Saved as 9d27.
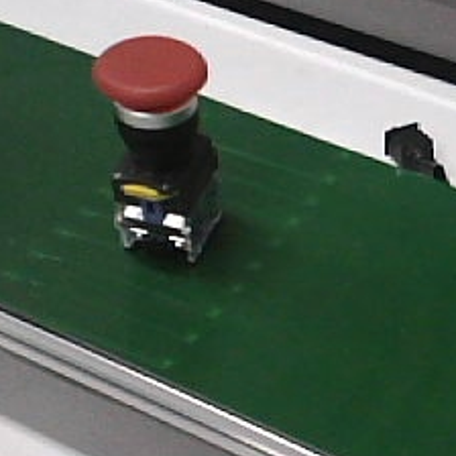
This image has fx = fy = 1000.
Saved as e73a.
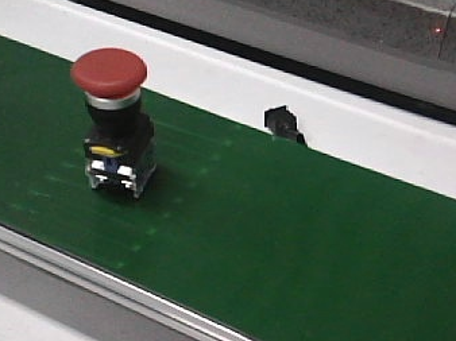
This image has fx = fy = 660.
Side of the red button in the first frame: left.
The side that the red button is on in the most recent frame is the left.
